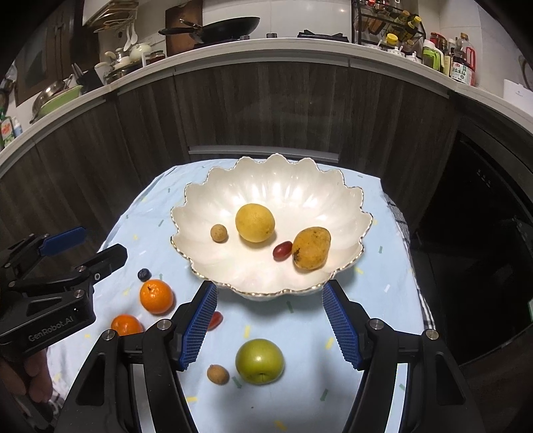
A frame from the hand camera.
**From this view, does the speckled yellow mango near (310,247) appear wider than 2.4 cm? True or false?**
true

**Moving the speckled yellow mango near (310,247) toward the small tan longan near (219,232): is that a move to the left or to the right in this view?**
left

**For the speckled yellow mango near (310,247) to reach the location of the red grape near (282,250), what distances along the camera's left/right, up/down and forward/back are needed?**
left by 3.3 cm, down by 0.6 cm, forward by 2.7 cm

